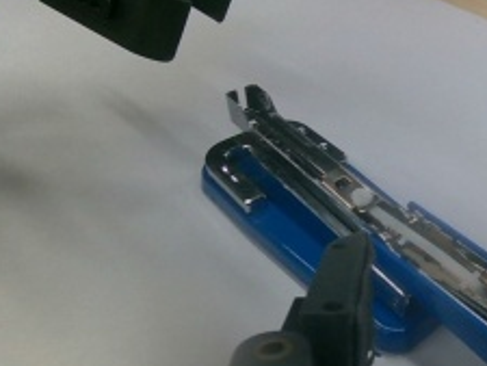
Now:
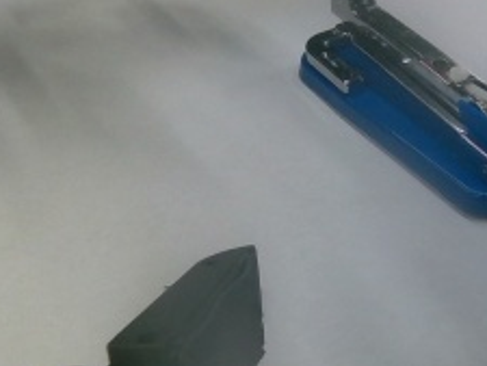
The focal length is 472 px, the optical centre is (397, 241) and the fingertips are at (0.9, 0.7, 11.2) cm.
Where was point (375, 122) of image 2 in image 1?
[279, 245]
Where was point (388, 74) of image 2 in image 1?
[290, 193]
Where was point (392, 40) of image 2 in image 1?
[294, 155]
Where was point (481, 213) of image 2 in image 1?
[396, 348]
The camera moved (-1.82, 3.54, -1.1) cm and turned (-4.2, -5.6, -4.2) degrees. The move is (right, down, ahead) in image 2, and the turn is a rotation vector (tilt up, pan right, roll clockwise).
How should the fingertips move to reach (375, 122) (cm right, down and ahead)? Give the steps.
Same point in image 1: (279, 245)
Lens distortion: small
Corrected for the turn = (279, 245) rotated by (4.2, 5.6, 4.2) degrees = (328, 204)
Parallax in y = 204 − 122 = 82 px
Pixels from centre = 204 − 241 = -37 px
Depth = (focal length × move down − pixels from centre × move ahead) / parallax = (472 × 3.54 − (-37) × (-1.1)) / 82 = (1670.88 − 40.7) / 82 = 1630.18 / 82 = 19.9 cm
Right of the camera = (x − centre x) × depth / focal length = (375 − 397) × 19.9 / 472 = -0.9 cm
Down from the camera = (y − centre y) × depth / focal length = (122 − 241) × 19.9 / 472 = -5.0 cm
Offset = (right, down, depth) − fingertips = (-0.9, -5.0, 19.9) − (0.9, 0.7, 11.2) = (-1.8, -5.7, 8.7) cm
If I closed now, would that point be between the fingertips? no
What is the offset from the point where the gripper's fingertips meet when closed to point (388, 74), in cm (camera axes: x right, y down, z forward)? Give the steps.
Same point in image 1: (290, 193)
Lens distortion: small
Corrected for the turn = (290, 193) rotated by (4.2, 5.6, 4.2) degrees = (342, 153)
Parallax in y = 153 − 74 = 79 px
Pixels from centre = 153 − 241 = -88 px
Depth = (focal length × move down − pixels from centre × move ahead) / parallax = (472 × 3.54 − (-88) × (-1.1)) / 79 = (1670.88 − 96.8) / 79 = 1574.08 / 79 = 19.9 cm
Right of the camera = (x − centre x) × depth / focal length = (388 − 397) × 19.9 / 472 = -0.4 cm
Down from the camera = (y − centre y) × depth / focal length = (74 − 241) × 19.9 / 472 = -7.0 cm
Offset = (right, down, depth) − fingertips = (-0.4, -7.0, 19.9) − (0.9, 0.7, 11.2) = (-1.3, -7.7, 8.7) cm
If I closed now, would that point be between the fingertips? no
